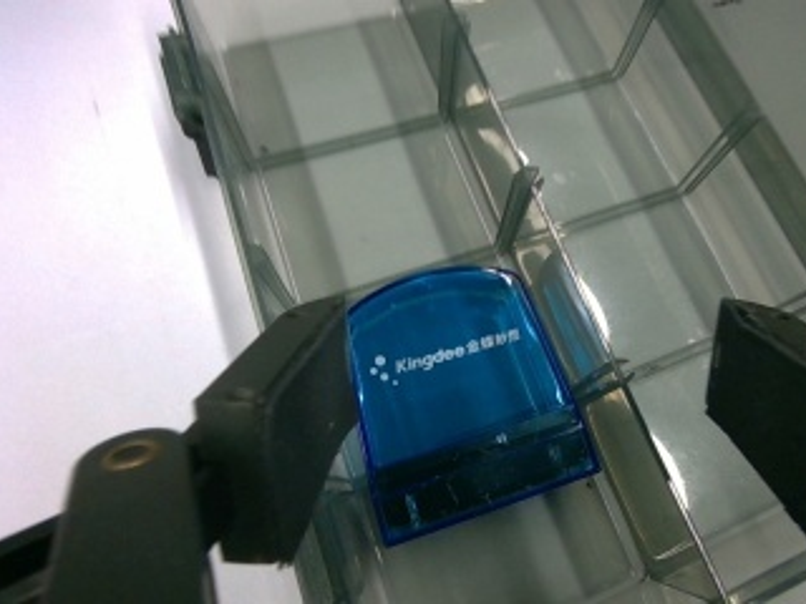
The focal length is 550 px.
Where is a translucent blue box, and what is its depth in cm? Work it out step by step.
Pixel: (472, 431)
Edge pixels: (410, 277), (493, 509)
Size in the image = √((493 - 410)² + (509 - 277)²) = 246 px
Actual size ≈ 5.8 cm
Depth = focal length × actual size / size in the image = 550 × 5.8 / 246 = 13.0 cm
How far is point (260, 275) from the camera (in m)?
0.099
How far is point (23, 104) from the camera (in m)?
0.162
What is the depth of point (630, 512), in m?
0.140
